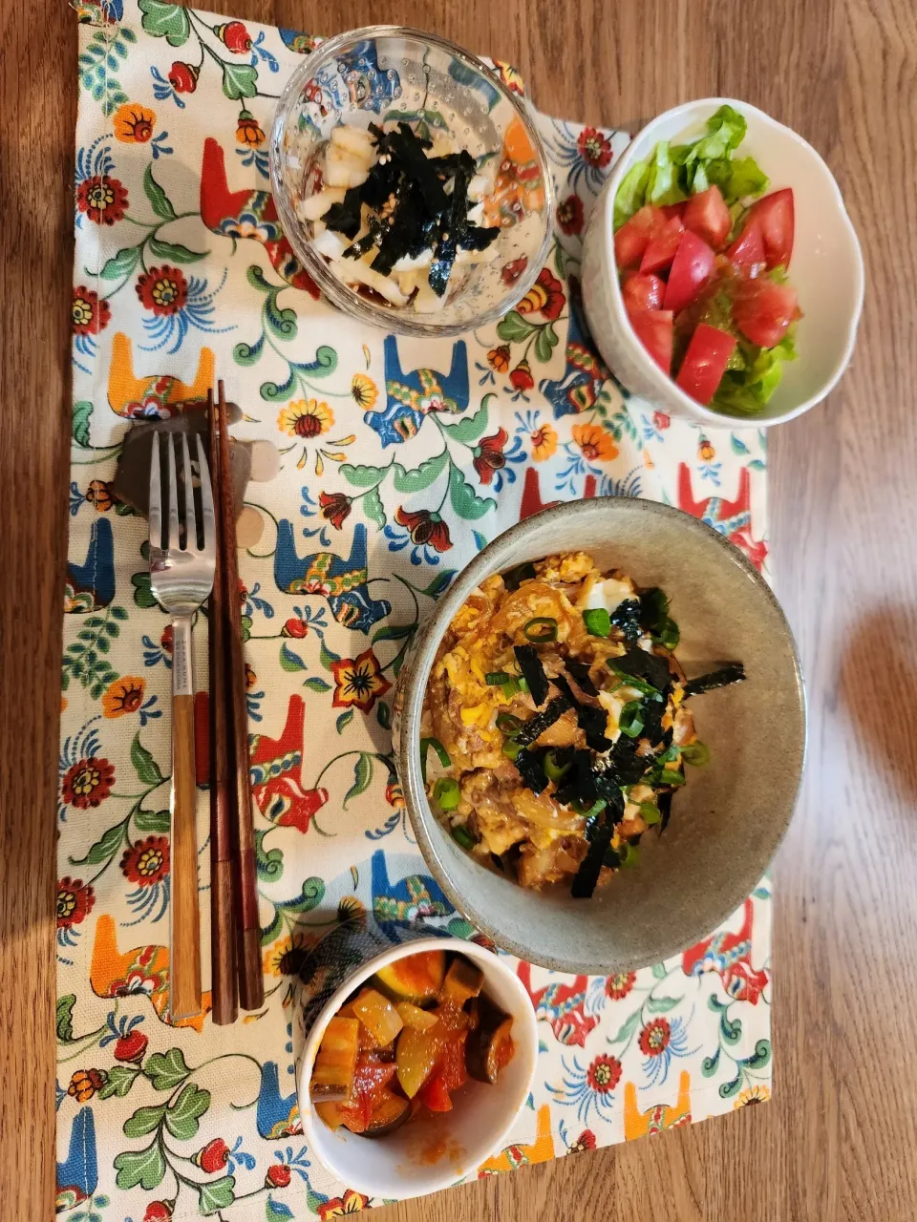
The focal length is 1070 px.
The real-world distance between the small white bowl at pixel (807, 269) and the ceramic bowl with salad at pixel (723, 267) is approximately 4.0 centimeters.
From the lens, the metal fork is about 34.6 centimeters away.
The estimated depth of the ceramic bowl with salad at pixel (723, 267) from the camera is 40.0 centimeters.
